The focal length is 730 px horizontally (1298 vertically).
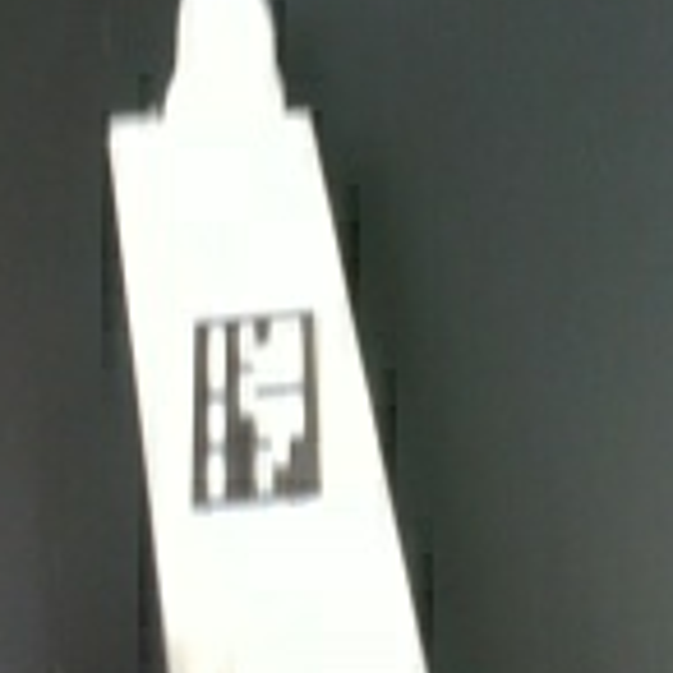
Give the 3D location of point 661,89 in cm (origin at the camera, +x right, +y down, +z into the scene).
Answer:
(7.8, -3.3, 17.7)

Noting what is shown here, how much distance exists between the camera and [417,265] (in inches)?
6.40

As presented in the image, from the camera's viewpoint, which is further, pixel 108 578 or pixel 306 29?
pixel 306 29

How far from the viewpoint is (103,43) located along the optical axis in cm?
18.0

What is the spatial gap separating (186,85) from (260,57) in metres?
0.015

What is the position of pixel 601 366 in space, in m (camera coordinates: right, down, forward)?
(0.056, 0.004, 0.155)

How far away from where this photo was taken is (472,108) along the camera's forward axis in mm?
175

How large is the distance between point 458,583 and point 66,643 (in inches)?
2.95

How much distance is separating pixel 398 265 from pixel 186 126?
0.053m

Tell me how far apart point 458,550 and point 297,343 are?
0.047 metres

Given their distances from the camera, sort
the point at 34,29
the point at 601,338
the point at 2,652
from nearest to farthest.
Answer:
the point at 2,652 < the point at 601,338 < the point at 34,29

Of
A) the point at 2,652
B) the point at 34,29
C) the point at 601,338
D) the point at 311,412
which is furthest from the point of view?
the point at 34,29

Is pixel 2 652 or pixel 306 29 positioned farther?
pixel 306 29

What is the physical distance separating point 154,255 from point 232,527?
32 millimetres

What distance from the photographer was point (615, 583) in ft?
0.463

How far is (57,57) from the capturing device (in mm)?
179

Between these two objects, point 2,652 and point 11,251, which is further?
point 11,251

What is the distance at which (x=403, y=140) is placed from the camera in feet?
0.565

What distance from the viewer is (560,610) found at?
139 mm

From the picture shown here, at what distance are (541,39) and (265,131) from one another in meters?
0.084

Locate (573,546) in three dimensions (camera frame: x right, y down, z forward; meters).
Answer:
(0.047, 0.023, 0.143)

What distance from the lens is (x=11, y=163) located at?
170 mm

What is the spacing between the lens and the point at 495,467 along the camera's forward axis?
0.148 meters
